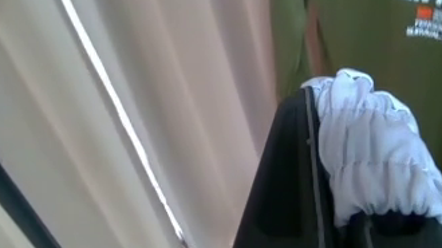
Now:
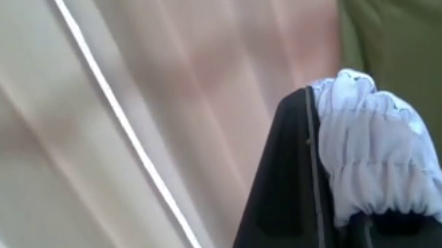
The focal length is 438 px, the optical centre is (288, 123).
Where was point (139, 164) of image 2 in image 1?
[70, 23]
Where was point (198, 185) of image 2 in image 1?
[134, 62]
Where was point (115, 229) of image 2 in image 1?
[47, 104]
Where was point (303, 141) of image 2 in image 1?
on the gripper
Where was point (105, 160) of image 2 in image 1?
[34, 16]
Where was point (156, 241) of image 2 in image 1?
[88, 119]
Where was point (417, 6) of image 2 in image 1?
out of view
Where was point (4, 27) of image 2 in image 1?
out of view
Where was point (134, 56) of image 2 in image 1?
out of view
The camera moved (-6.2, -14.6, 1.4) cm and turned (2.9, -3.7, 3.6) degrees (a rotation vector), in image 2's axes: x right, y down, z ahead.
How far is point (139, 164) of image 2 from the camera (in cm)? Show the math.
Same point in image 1: (70, 23)
Lens distortion: small
Without the rotation = (70, 23) rotated by (-2.9, 3.7, -3.6) degrees = (101, 61)
Parallax in y = 61 - 164 = -103 px
Pixels from centre = 61 - 123 = -62 px
Depth = (focal length × move down - pixels from centre × move ahead) / parallax = (438 × (-14.6) - (-62) × 1.4) / (-103) = (-6394.8 - (-86.8)) / (-103) = -6308 / (-103) = 61.2 cm
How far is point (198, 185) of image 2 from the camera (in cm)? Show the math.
Same point in image 1: (134, 62)
Lens distortion: small
Without the rotation = (134, 62) rotated by (-2.9, 3.7, -3.6) degrees = (163, 94)
Parallax in y = 94 - 185 = -91 px
Pixels from centre = 94 - 123 = -29 px
Depth = (focal length × move down - pixels from centre × move ahead) / parallax = (438 × (-14.6) - (-29) × 1.4) / (-91) = (-6394.8 - (-40.6)) / (-91) = -6354.2 / (-91) = 69.8 cm
